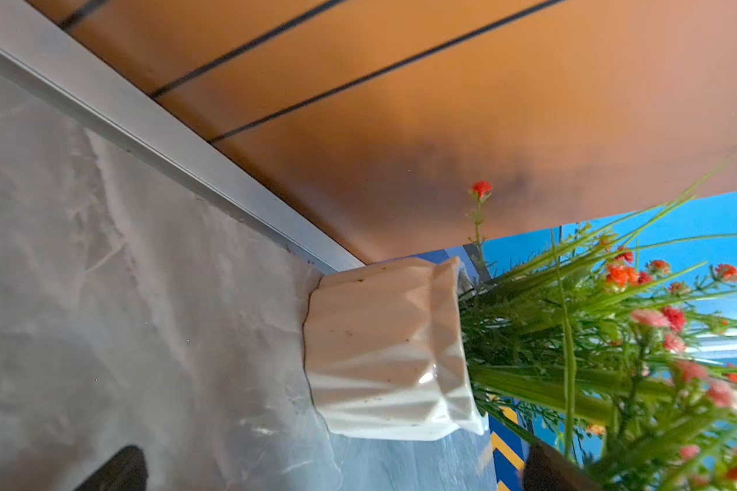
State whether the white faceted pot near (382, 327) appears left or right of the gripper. Right.
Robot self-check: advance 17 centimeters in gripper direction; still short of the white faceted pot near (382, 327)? No.
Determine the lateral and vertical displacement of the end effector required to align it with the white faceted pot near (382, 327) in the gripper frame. Right: 2.2 centimeters and down: 3.1 centimeters.
